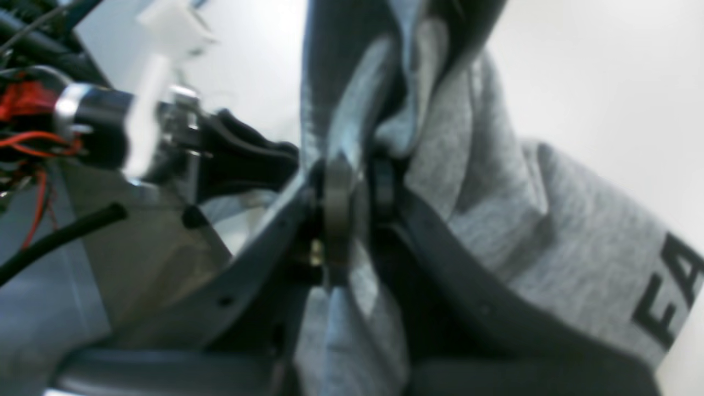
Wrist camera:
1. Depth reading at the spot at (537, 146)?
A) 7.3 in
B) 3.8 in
A
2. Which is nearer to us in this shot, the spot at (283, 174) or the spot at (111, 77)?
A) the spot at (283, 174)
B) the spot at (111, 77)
A
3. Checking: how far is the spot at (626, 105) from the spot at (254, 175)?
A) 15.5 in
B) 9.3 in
B
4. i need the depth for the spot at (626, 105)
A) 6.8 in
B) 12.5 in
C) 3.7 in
A
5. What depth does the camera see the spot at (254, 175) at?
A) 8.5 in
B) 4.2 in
A
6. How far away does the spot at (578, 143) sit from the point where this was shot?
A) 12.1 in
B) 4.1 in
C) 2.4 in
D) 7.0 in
D
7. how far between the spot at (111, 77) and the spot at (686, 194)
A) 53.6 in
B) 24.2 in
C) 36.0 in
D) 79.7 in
B
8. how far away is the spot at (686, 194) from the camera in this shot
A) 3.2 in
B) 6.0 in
B
